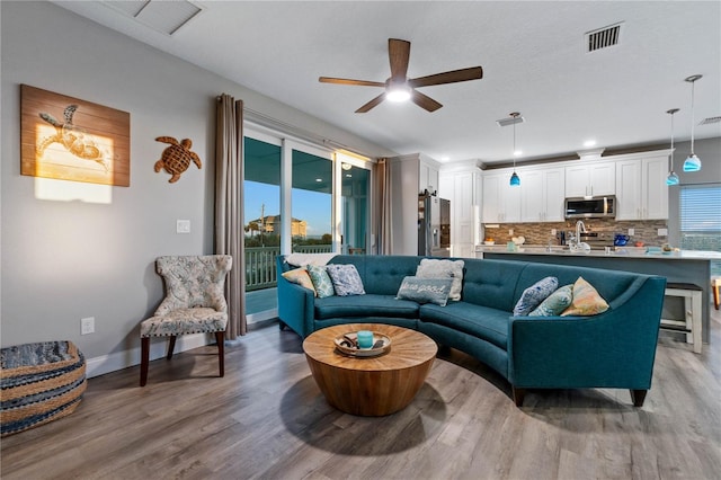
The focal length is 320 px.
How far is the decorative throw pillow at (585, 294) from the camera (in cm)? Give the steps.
Edges: (564, 310), (606, 310)
Real size ≈ 28.3 cm
Size in pixels = 606 - 564 = 42 px
Depth = focal length * real size / size in pixels = 320 * 28.3 / 42 = 215.6 cm
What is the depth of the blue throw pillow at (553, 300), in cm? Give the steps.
Edges: (536, 316), (571, 284)
Real size ≈ 33.1 cm
Size in pixels = sqrt((571 - 536)^2 + (316 - 284)^2) = 47 px
Depth = focal length * real size / size in pixels = 320 * 33.1 / 47 = 225.4 cm
